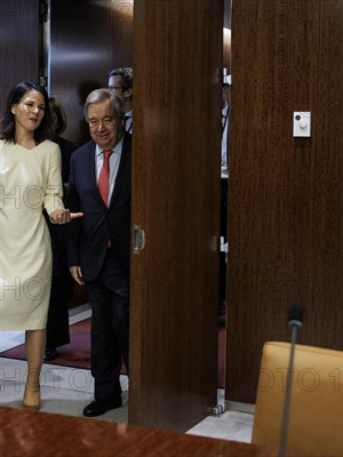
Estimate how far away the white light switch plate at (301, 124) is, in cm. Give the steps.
Edge pixels: (302, 111), (302, 138)
Real size ~ 12.3 cm
Apparent size = 138 - 111 = 27 px
Focal length ~ 830 px
Depth = focal length * real size / apparent size = 830 * 12.3 / 27 = 378.1 cm
